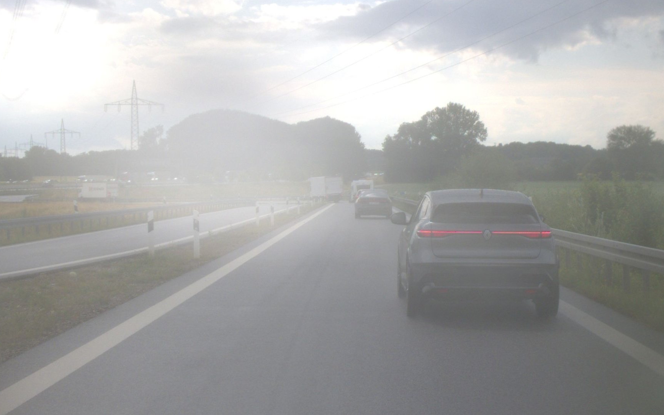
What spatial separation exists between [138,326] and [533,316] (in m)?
4.27

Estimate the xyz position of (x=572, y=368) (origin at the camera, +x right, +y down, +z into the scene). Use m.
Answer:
(2.07, 1.37, 11.28)

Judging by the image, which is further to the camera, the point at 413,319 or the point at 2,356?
the point at 413,319

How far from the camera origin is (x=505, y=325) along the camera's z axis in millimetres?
14042

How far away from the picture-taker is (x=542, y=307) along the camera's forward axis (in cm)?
1404

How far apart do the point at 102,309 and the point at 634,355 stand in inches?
290

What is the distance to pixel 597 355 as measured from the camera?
1391 cm

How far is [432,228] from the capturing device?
13955 millimetres

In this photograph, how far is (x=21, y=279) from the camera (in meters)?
21.4

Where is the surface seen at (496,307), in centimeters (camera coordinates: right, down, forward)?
(176, 106, 1403)

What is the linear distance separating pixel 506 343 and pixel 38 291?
7.98 metres

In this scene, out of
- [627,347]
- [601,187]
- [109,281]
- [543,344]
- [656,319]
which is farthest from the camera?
[601,187]

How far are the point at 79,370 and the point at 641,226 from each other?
66.7 ft

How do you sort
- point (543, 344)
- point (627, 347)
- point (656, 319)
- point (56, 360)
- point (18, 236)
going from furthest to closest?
1. point (18, 236)
2. point (656, 319)
3. point (543, 344)
4. point (627, 347)
5. point (56, 360)

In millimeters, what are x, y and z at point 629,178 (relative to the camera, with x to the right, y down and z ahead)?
(7964, -756, 35094)

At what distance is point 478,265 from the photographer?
14.1m

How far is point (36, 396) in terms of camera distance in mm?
9508

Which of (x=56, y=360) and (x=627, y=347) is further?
(x=627, y=347)

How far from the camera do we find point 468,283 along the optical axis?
14089 mm

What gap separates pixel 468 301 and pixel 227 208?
15634 millimetres

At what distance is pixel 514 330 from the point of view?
14036 millimetres

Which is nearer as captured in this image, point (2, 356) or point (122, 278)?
point (2, 356)

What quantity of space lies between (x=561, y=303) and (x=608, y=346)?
676mm
